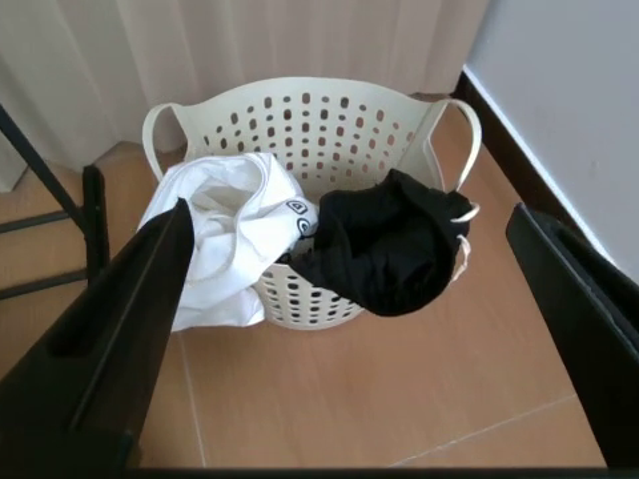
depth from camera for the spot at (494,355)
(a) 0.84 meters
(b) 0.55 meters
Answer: (a)
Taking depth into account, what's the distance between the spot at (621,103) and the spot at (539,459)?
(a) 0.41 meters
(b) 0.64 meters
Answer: (b)
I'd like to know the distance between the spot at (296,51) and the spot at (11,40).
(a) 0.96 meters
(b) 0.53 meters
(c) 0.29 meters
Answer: (b)
